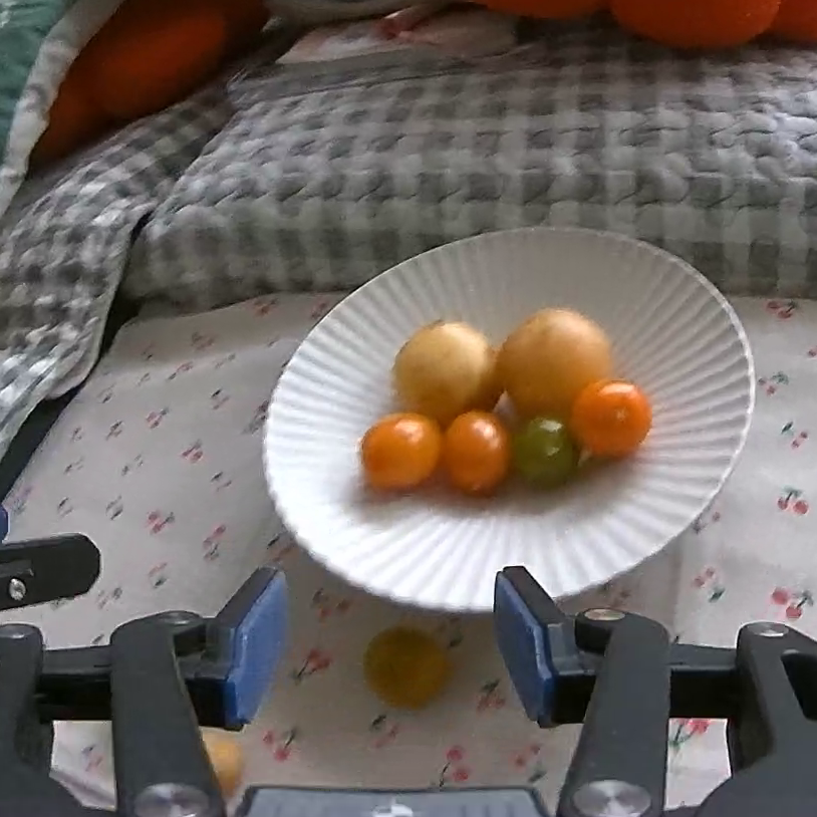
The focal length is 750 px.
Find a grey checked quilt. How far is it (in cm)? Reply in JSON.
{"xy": [546, 171], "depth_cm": 38.3}
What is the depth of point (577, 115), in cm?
39.4
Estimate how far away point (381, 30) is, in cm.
53.5
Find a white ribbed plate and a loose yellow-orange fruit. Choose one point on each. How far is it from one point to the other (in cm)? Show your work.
White ribbed plate: at (697, 341), depth: about 30.2 cm
Loose yellow-orange fruit: at (405, 664), depth: about 26.5 cm
Offset across the image: about 17.7 cm
Depth offset = 30.2 - 26.5 = 3.7 cm
Straight-line distance = sqrt(offset across the image^2 + depth offset^2) = sqrt(17.7^2 + 3.7^2) = 18.1 cm
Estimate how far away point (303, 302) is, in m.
0.453
